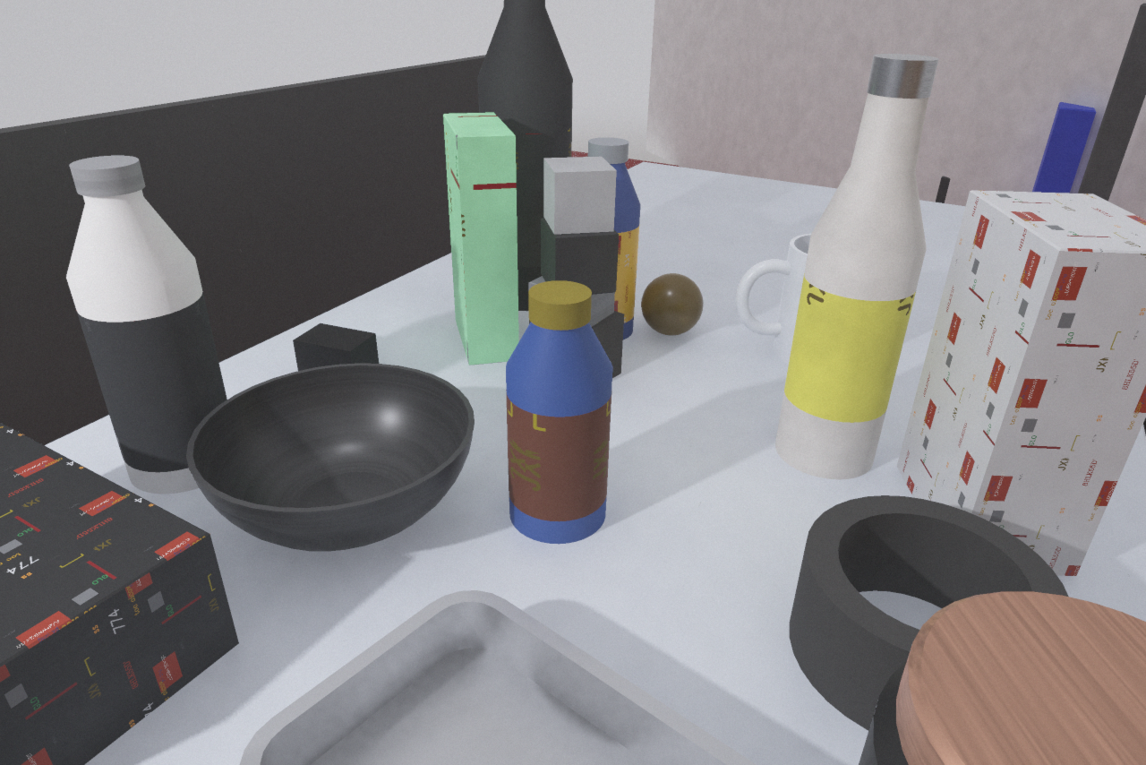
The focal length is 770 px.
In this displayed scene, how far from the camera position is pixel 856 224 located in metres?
0.399

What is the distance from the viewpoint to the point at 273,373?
0.566 metres

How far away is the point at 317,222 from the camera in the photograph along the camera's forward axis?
986 millimetres

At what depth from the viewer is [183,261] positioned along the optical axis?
0.402 meters

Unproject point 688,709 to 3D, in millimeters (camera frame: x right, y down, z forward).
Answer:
(48, 135, 319)

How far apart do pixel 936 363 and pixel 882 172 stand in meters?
0.110

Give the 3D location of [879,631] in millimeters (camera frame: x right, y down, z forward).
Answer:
(117, 95, 294)

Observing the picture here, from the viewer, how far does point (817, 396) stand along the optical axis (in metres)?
0.443

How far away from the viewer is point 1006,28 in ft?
8.457

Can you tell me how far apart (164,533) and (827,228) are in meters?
0.347

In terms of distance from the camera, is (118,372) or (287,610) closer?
(287,610)

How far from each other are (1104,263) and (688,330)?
33.3 centimetres

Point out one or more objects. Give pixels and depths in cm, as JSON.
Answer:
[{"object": "bowl", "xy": [333, 454], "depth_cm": 46.1}, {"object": "box", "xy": [1034, 369], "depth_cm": 33.8}]

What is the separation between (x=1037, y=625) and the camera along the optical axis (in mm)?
160

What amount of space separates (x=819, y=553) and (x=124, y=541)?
0.286m

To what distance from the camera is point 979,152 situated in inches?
108.42

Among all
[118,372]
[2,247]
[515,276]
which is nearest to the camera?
[118,372]

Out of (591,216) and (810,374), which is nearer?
(810,374)
